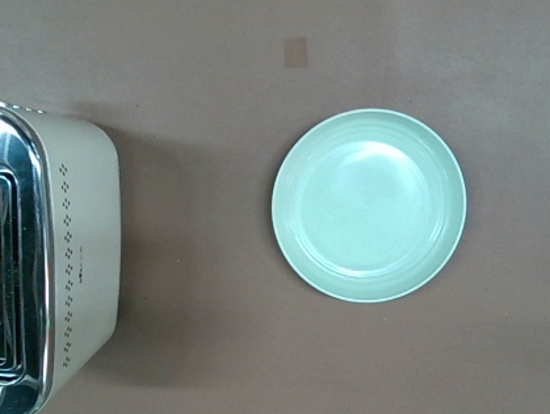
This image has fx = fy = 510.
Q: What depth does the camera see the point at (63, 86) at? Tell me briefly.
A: Roughly 53.8 centimeters.
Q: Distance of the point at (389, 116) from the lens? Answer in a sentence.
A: Its depth is about 51.5 centimeters.
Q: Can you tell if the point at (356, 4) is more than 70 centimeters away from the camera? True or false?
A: False.
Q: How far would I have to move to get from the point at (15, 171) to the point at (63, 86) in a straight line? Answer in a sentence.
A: It's about 20.3 centimeters.
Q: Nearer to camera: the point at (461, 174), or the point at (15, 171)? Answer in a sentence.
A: That would be the point at (15, 171).
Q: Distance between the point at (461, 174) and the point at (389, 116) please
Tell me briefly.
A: Straight line: 9.5 centimeters.
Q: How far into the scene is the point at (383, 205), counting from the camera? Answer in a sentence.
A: I'd say 53.6 centimeters.
